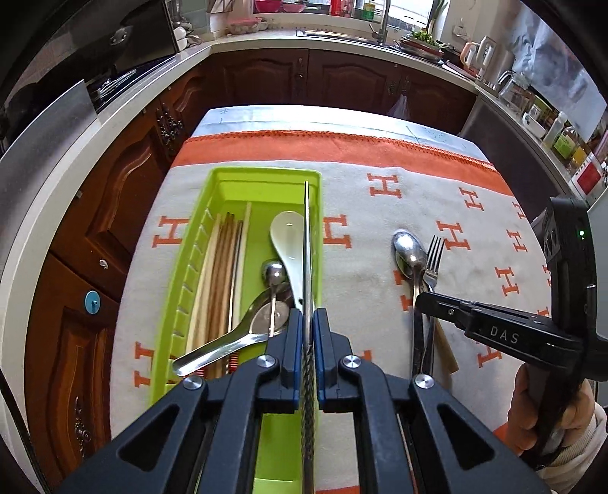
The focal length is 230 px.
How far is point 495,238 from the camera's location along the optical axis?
27.2 centimetres

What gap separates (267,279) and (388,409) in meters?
0.162

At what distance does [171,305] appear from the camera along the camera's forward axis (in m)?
0.156

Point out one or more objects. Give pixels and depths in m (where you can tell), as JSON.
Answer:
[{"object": "metal chopstick", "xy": [306, 243]}, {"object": "green tray", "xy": [190, 258], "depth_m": 0.188}]

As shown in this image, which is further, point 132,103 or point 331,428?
point 132,103

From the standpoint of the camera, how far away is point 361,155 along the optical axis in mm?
326

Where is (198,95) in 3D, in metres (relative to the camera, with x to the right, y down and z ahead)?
(-0.338, -0.527, 0.569)

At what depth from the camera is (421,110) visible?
0.754 m

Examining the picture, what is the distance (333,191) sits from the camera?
0.279 meters

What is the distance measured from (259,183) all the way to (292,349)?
7.80 inches

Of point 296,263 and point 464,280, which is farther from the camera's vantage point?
point 464,280

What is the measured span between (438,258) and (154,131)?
58.1cm

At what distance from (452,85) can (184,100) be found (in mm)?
1002

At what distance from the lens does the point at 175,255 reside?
0.220 m

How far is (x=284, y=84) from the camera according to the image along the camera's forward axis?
2.274 feet

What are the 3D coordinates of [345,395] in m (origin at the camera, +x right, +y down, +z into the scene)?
(0.014, 0.046, 0.069)

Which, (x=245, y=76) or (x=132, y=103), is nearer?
(x=132, y=103)

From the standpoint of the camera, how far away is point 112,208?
0.301m
